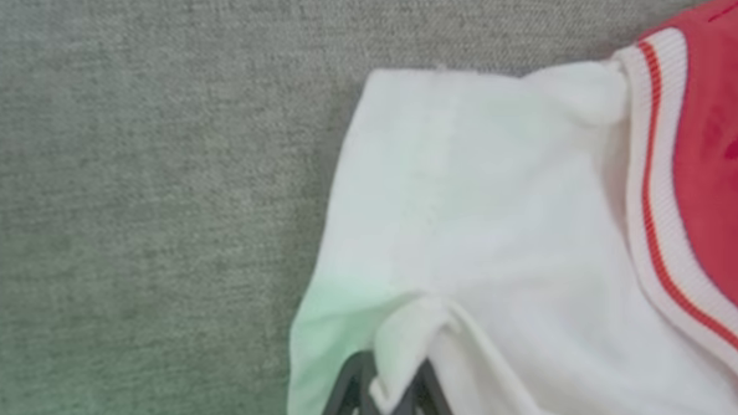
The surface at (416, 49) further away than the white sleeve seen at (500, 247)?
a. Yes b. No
a
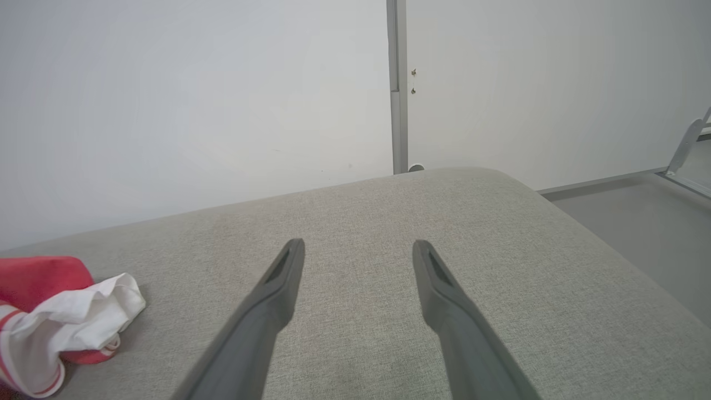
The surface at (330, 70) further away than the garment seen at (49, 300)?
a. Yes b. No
a
